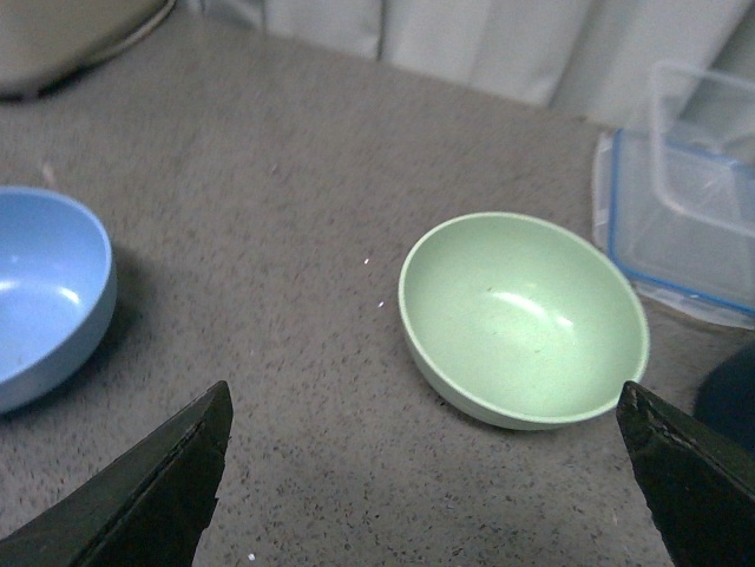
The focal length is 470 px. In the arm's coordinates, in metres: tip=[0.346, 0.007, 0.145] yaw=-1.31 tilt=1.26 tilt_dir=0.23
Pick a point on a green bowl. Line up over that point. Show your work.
Green bowl: pixel (525, 325)
Spot straight below the gripper: (361, 564)
Error right in the picture ≈ 0.103 m
Error up in the picture ≈ 0.137 m
Picture right, in the arm's axes = (cos(yaw), sin(yaw)) = (cos(-1.31), sin(-1.31)) = (0.258, -0.966)
Picture up, in the arm's axes = (-sin(yaw), cos(yaw)) = (0.966, 0.258)
Move = error right × picture right + error up × picture up = 0.103 × (0.258, -0.966) + 0.137 × (0.966, 0.258) = (0.159, -0.064) m
Target = tip + move = (0.346, 0.007) + (0.159, -0.064) = (0.505, -0.057) m
Distance to move = √(0.159² + (-0.064)²) = 0.171 m
Lined up before the move (within 0.02 m)? 0.171 ≥ 0.02, so no
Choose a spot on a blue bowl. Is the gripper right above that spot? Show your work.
Blue bowl: pixel (56, 253)
Spot straight below the gripper: (361, 564)
Error right in the picture ≈ -0.194 m
Error up in the picture ≈ 0.155 m
Picture right, in the arm's axes = (cos(yaw), sin(yaw)) = (cos(-1.31), sin(-1.31)) = (0.258, -0.966)
Picture up, in the arm's axes = (-sin(yaw), cos(yaw)) = (0.966, 0.258)
Move = error right × picture right + error up × picture up = -0.194 × (0.258, -0.966) + 0.155 × (0.966, 0.258) = (0.100, 0.227) m
Target = tip + move = (0.346, 0.007) + (0.100, 0.227) = (0.446, 0.234) m
Distance to move = √(0.100² + 0.227²) = 0.248 m
Lined up (within 0.02 m)? 0.248 ≥ 0.02, so no
